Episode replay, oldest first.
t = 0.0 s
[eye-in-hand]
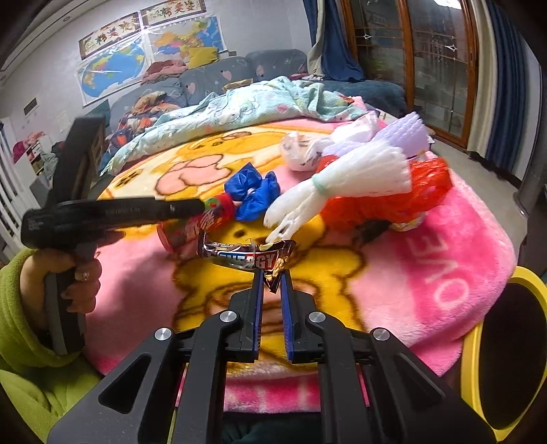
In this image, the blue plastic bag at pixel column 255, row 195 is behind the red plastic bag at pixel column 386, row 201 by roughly 8.5 centimetres.
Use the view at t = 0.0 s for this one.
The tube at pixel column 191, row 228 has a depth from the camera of 20.1 centimetres.
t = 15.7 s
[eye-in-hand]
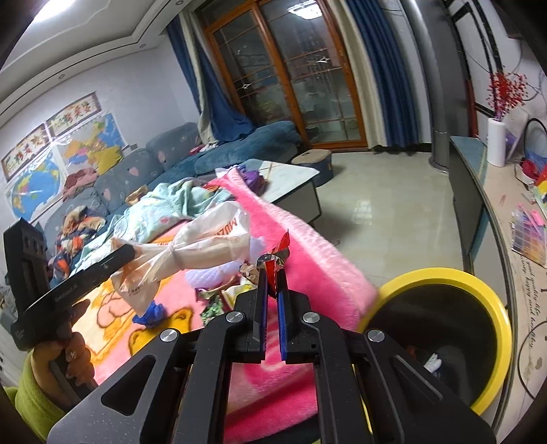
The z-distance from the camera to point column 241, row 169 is 100.9 centimetres.
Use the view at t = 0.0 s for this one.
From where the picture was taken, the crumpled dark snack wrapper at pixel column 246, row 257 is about 12.8 centimetres away.
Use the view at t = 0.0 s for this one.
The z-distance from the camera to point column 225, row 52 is 212.5 centimetres.
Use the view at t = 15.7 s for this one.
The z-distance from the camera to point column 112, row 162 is 213.4 centimetres.
